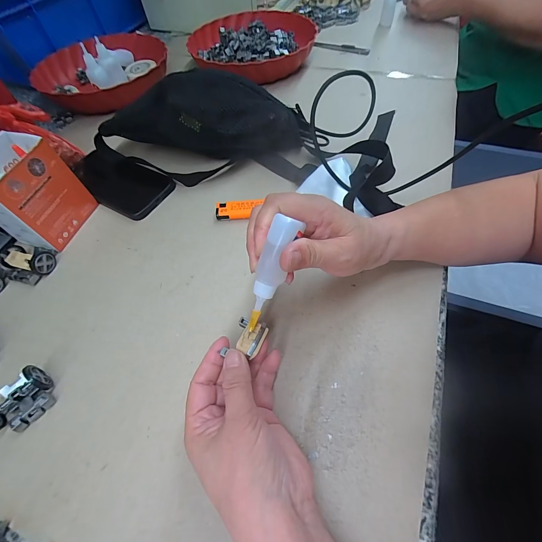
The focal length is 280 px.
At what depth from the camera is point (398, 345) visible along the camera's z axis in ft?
0.850

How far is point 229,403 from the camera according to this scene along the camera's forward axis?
0.188 m

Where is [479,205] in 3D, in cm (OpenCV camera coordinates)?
(19.6, -6.1, 26.7)

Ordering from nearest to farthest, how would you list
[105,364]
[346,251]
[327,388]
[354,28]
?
1. [346,251]
2. [327,388]
3. [105,364]
4. [354,28]

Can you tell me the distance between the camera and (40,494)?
219 millimetres

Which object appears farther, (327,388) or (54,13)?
(54,13)

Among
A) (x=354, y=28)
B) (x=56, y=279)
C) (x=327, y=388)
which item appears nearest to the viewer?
(x=327, y=388)

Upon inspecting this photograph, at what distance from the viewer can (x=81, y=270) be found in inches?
13.23

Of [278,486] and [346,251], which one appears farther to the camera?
[346,251]

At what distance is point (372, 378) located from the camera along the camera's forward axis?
24.6cm

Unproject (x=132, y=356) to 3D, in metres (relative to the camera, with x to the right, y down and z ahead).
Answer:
(-0.132, 0.082, 0.273)

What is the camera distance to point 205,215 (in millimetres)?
369

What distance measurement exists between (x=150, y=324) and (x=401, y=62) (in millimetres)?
645

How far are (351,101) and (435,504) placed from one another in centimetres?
55.5

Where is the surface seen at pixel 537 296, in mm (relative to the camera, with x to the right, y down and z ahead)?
(501, 49, 533)

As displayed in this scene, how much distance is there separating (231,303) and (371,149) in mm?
248

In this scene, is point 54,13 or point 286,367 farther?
point 54,13

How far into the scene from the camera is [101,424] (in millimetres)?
243

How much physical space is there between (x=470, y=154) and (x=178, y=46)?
75.9 cm

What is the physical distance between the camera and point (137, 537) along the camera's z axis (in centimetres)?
20.1

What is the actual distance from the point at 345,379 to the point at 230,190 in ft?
0.905

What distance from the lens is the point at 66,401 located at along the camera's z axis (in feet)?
0.837

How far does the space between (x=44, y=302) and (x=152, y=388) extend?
16.9 cm
